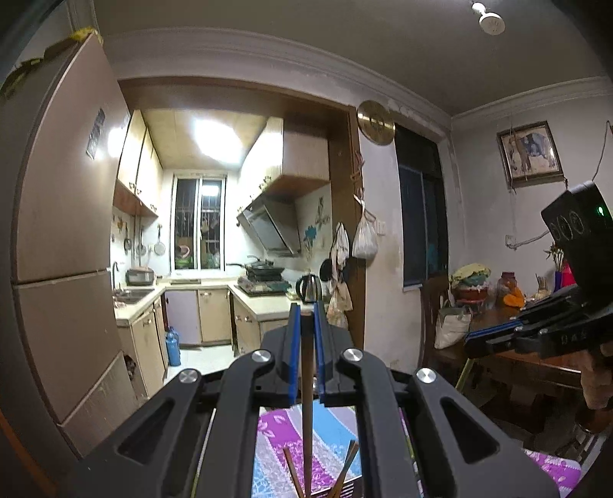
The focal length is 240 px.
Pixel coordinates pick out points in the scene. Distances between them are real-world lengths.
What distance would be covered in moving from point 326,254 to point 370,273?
1.460ft

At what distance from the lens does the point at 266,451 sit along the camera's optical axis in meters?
0.376

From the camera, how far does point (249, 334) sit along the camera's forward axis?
166.3 centimetres

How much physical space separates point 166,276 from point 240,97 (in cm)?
250.4

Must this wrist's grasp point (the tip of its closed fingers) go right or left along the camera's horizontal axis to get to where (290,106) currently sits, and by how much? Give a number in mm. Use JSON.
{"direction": "left", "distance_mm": 107}

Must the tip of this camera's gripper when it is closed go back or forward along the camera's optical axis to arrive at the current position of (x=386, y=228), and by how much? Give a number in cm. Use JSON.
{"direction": "forward", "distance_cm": 131.8}

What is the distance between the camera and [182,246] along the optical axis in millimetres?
2959

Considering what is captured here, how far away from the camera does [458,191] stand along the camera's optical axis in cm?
194.4

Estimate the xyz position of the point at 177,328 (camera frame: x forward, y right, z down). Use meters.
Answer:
(2.395, -1.548, 0.890)

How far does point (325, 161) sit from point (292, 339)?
165.6 centimetres

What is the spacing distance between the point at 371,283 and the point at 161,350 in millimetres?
1894

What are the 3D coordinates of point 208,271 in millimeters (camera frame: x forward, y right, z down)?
(3076, -1374, 257)

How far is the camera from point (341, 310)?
1388 mm

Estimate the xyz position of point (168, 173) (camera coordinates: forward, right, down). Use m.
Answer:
(2.722, -1.928, -1.106)

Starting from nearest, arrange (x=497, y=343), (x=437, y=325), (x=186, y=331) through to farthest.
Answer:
(x=497, y=343), (x=437, y=325), (x=186, y=331)

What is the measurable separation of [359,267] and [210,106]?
4.491 feet

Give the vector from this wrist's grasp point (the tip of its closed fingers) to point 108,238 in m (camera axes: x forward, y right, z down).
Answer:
(0.559, -0.797, -0.096)

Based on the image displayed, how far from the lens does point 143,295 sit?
1.752 m

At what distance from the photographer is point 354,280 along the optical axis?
1396 mm

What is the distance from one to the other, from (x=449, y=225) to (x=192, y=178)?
3284 mm

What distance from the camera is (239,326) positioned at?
209.9 cm

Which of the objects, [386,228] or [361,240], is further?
[386,228]

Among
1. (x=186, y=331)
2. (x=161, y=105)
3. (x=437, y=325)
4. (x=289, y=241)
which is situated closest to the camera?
(x=161, y=105)

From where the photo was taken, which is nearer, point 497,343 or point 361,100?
point 497,343

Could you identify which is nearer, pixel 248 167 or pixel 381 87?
pixel 381 87

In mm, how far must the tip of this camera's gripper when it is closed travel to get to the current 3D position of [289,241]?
1994

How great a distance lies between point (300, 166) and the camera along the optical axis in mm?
1509
